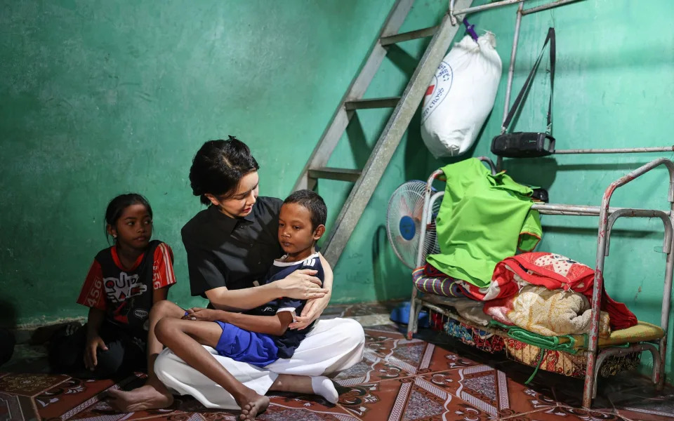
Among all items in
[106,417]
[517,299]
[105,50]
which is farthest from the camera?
[105,50]

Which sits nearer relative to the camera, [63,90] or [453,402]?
[453,402]

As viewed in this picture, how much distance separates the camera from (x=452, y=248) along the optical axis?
9.77 ft

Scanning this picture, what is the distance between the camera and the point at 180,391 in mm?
2092

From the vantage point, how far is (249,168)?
82.8 inches

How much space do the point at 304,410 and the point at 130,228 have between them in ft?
3.75

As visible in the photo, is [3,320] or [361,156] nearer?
[3,320]

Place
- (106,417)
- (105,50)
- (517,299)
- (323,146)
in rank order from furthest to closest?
(323,146), (105,50), (517,299), (106,417)

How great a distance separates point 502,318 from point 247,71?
209 centimetres

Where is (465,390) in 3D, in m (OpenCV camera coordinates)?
(0.57, 0.79, 2.42)

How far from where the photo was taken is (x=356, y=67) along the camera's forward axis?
3777 millimetres

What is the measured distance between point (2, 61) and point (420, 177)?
273 centimetres

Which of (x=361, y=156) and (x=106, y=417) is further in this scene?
(x=361, y=156)

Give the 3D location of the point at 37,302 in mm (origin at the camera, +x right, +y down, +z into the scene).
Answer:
(-1605, 495, 2938)

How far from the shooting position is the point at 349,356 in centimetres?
229

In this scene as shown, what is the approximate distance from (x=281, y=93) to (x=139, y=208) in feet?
4.48

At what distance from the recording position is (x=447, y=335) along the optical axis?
3318 mm

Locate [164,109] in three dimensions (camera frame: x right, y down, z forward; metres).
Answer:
(-1.00, -0.59, 3.18)

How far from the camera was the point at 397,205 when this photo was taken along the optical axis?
3494mm

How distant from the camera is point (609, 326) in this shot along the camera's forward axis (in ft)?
7.88

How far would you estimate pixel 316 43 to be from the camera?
3.62 m

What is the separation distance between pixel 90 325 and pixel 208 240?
81 centimetres

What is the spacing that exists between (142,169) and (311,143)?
1100 mm
